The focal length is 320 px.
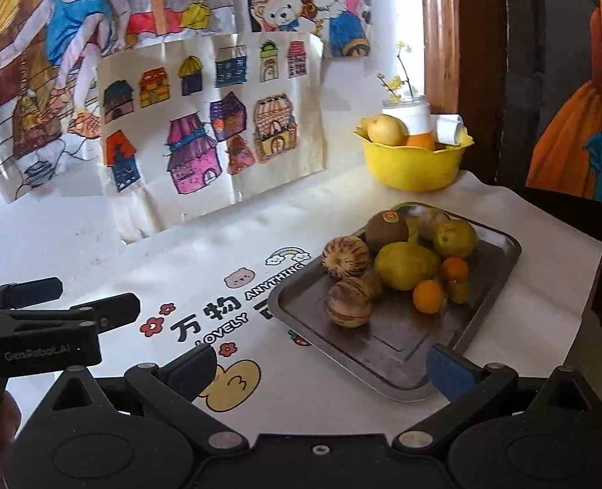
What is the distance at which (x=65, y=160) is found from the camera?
32.6cm

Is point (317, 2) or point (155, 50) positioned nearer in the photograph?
point (155, 50)

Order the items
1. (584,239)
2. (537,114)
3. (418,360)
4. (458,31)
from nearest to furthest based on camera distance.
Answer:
(418,360) → (584,239) → (458,31) → (537,114)

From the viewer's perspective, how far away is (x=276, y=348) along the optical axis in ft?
1.01

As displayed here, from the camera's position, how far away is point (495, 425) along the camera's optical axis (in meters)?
0.05

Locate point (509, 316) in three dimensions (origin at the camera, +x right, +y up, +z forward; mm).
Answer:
(227, -75, 295)

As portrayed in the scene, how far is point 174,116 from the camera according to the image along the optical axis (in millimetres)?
393

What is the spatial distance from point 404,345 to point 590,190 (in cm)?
85.5

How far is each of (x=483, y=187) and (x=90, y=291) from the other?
695 mm

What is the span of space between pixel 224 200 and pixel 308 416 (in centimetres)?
34.5

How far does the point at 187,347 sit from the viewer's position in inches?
12.52

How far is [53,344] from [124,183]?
1.099 feet

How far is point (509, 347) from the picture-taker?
10.36 inches

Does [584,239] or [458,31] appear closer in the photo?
[584,239]

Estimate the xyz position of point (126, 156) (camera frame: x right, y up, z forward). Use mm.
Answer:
(-232, 120, 376)

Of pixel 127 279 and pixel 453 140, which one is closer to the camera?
pixel 127 279

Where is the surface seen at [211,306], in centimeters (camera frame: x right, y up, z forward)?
(-10.5, -7.1, 36.5)

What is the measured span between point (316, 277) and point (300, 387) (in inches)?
5.79

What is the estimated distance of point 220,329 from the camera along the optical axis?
1.098 feet

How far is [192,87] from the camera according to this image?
38.6cm

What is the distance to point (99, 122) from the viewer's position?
0.34m

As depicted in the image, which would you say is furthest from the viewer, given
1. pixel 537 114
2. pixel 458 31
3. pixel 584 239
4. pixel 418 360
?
pixel 537 114

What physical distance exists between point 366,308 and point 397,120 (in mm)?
320
